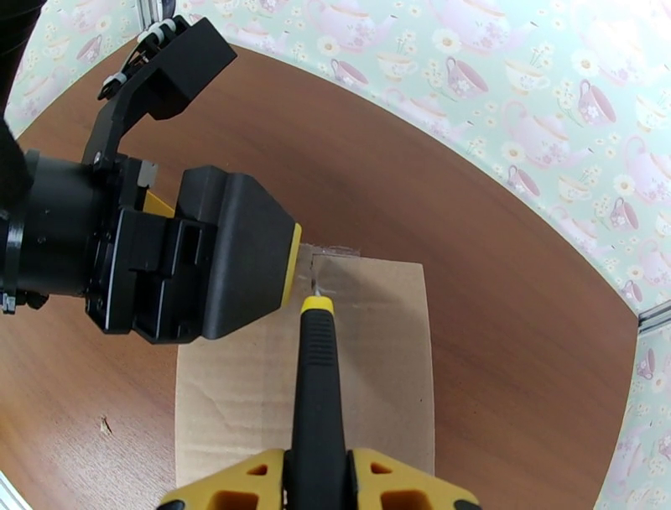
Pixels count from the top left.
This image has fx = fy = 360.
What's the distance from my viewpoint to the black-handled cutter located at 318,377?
approx. 9.5cm

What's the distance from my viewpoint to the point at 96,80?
approx. 41.9cm

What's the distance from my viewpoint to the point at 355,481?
approx. 7.3cm

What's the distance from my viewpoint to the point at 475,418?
approx. 33.5cm

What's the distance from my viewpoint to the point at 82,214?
approx. 10.4cm

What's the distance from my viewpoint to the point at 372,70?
approx. 45.7cm

